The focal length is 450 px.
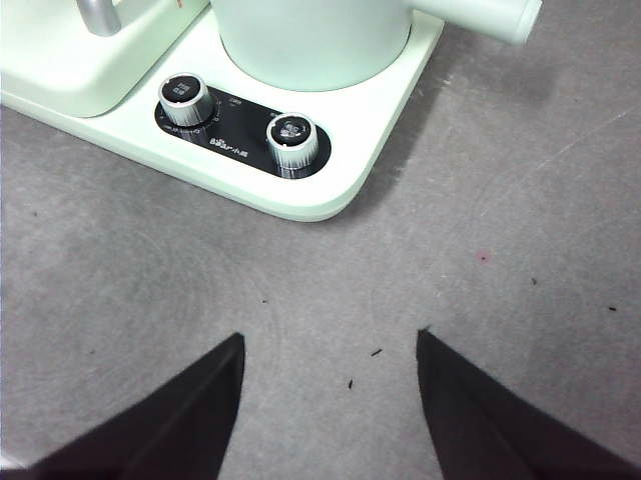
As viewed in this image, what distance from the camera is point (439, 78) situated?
1.359 ft

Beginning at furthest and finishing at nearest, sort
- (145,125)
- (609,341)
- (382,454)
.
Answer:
(145,125) → (609,341) → (382,454)

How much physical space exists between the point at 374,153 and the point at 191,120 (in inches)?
5.08

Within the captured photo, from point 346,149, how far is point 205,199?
125mm

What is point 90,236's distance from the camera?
13.71 inches

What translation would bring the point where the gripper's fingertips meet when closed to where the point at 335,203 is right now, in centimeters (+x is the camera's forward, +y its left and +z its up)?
(17.6, -0.3, 5.3)

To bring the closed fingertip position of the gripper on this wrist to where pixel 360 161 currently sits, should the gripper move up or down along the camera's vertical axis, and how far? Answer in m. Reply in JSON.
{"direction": "up", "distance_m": 0.082}

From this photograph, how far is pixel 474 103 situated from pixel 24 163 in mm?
390

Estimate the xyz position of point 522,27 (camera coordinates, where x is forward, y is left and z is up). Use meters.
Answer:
(0.279, -0.119, 0.130)

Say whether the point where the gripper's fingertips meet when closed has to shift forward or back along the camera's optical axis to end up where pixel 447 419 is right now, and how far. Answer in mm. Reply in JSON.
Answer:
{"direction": "back", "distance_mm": 27}

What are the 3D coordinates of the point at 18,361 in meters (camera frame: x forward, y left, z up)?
(0.305, 0.209, -0.083)

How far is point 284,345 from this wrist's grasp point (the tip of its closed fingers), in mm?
189

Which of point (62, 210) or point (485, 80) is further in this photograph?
point (485, 80)

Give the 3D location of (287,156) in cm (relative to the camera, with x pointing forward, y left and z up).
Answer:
(29.4, 2.6, 5.4)

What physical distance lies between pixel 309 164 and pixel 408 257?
0.10 m

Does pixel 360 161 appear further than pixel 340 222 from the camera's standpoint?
No

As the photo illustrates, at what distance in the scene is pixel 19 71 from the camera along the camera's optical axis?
1.019 feet

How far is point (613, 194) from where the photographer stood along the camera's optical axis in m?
0.35

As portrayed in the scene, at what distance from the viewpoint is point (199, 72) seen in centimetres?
34.8

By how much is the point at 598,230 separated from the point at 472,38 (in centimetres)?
22.1

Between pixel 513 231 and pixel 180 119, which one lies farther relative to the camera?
pixel 513 231

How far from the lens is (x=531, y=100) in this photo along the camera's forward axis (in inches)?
15.70

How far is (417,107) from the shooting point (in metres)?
0.40

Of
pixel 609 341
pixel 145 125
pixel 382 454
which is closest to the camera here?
pixel 382 454

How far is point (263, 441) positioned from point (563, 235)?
10.07 inches

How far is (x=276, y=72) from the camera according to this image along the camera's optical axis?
0.33 m

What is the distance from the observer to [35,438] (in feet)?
0.93
